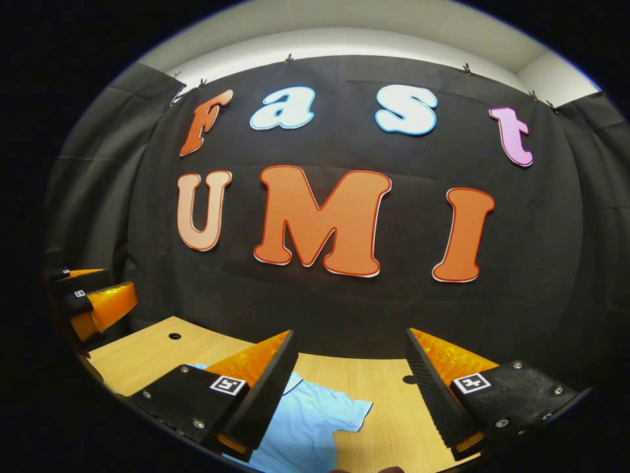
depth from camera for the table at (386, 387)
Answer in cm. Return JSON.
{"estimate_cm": 41.7}

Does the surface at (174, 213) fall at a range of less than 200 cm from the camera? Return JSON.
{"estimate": true}

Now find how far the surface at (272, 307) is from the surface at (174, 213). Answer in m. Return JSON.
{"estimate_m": 0.534}

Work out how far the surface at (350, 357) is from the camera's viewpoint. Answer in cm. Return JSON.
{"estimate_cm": 58.2}

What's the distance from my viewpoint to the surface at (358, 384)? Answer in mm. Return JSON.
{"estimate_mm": 446}

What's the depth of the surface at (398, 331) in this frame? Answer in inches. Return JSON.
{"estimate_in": 21.1}

